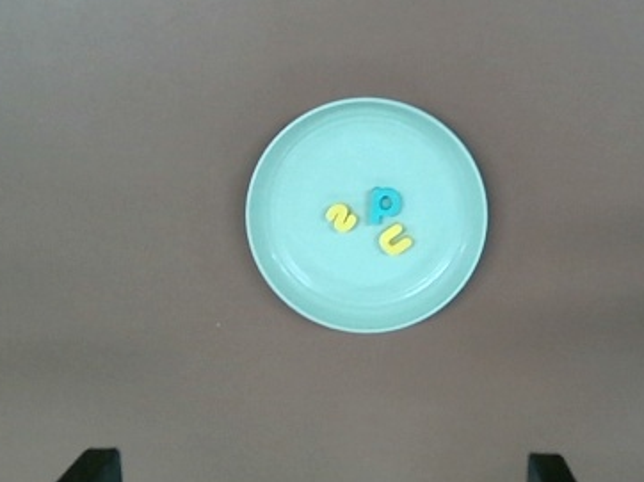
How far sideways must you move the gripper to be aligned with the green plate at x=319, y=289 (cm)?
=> left by 3.5
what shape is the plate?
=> The plate is round.
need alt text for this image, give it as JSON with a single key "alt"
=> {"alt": "Top-down view of a light turquoise plate on a brownish-grey surface, holding one blue and two yellow letter-shaped pieces"}
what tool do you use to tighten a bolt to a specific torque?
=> A torque wrench
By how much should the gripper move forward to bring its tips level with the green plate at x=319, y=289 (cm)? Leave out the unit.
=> 43.3
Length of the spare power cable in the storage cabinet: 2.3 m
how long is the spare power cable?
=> 2.3 m
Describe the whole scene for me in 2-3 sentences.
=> A light turquoise plate sits on a plain brownish-grey surface, seen from above. Three small letter-shaped pieces lie on it, one blue and two yellow. Two dark gripper tips show at the bottom corners of the frame.
